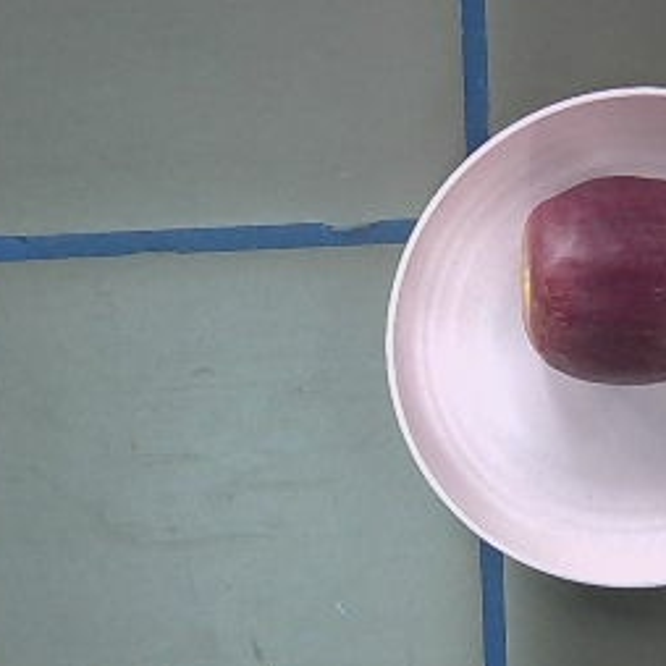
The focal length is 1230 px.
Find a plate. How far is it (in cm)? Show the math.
Position in the image: (662, 483)
Opposite edges: (638, 87), (638, 586)
Size in the image = 586 - 87 = 499 px
Real size ≈ 19.8 cm
Depth = focal length × real size / size in the image = 1230 × 19.8 / 499 = 48.8 cm
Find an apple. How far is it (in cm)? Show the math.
Position in the image: (620, 247)
Opposite edges: (621, 176), (621, 384)
Size in the image = 384 - 176 = 208 px
Real size ≈ 7.4 cm
Depth = focal length × real size / size in the image = 1230 × 7.4 / 208 = 43.8 cm
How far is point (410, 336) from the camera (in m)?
0.492
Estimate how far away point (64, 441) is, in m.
0.523
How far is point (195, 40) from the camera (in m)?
0.490
